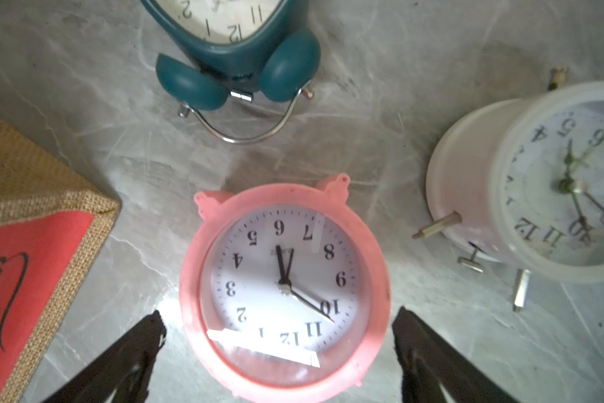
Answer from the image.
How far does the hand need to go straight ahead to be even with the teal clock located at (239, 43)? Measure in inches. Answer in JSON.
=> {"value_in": 2.1}
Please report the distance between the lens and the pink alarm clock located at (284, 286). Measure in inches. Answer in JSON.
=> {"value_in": 4.7}
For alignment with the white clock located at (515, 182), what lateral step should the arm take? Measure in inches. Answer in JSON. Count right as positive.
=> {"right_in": 4.5}
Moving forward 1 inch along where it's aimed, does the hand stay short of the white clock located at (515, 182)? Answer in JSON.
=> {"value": true}
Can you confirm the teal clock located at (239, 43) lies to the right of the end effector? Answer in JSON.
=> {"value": false}
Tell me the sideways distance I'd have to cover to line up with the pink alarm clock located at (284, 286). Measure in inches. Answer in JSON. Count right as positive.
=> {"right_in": 0.2}
